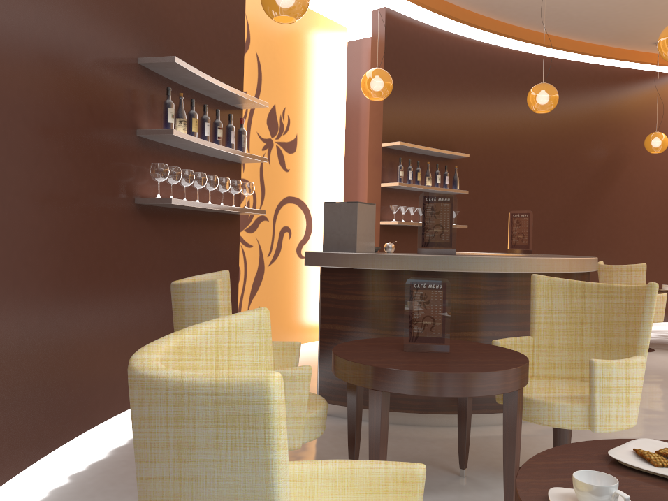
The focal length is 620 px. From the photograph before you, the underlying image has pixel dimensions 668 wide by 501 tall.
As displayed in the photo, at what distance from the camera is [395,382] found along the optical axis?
241 centimetres

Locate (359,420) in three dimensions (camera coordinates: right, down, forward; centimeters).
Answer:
(13, 84, 305)

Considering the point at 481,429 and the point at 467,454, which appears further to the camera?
the point at 481,429

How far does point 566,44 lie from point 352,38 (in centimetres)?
290

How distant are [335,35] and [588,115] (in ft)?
12.9

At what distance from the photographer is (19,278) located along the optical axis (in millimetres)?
2737

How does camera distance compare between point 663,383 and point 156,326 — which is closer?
point 156,326

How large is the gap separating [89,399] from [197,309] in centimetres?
145

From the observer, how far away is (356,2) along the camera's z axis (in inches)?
274

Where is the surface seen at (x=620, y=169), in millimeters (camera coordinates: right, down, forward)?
(4146, -1175, 8937)

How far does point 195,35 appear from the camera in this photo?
4498mm

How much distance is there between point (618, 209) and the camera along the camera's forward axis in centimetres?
894

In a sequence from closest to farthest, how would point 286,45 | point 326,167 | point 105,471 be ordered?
point 105,471, point 286,45, point 326,167

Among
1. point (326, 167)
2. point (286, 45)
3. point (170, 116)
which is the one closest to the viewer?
point (170, 116)

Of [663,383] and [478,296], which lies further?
[663,383]

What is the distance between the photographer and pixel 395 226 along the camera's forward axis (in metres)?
7.09

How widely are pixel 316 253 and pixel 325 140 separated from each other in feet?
11.3

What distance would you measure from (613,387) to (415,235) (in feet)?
15.3

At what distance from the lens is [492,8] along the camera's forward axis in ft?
24.1

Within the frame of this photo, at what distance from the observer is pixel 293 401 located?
240cm

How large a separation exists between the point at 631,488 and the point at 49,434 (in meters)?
2.69

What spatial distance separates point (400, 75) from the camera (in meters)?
7.07

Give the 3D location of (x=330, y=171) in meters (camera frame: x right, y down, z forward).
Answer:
(-0.04, -0.94, 7.40)
